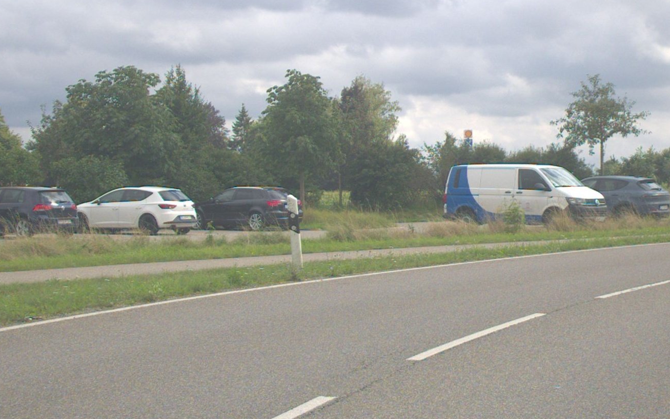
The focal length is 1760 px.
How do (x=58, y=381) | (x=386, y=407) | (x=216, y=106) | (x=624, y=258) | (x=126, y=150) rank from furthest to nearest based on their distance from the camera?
(x=216, y=106), (x=126, y=150), (x=624, y=258), (x=58, y=381), (x=386, y=407)

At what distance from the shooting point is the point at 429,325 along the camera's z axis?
15502mm

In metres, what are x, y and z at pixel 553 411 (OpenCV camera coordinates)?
(1.34, 1.22, 10.72)

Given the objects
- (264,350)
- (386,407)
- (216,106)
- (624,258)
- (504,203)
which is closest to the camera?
(386,407)

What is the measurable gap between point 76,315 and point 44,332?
1.70 meters

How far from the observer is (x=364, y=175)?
7202cm

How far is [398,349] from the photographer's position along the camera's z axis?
1361 centimetres

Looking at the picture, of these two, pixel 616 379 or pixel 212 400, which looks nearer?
pixel 212 400

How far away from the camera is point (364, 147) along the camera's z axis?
72.1m

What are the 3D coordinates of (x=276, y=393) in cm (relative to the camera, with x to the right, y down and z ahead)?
(-37, 116, 1116)

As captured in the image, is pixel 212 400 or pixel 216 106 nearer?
pixel 212 400

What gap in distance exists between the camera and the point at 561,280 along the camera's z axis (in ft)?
68.9

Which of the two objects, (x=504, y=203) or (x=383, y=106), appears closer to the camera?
(x=504, y=203)

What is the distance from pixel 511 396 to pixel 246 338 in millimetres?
3682

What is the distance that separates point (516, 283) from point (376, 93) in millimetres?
51897

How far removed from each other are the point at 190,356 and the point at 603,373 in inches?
119

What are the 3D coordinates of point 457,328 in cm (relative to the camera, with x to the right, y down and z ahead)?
(106, 103, 1524)

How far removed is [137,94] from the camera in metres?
59.2

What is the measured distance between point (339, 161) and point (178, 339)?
4601 centimetres

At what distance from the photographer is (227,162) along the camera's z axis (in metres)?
71.2

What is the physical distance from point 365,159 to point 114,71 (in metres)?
15.4

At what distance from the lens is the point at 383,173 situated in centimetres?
7158

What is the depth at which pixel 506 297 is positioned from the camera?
18.5 metres
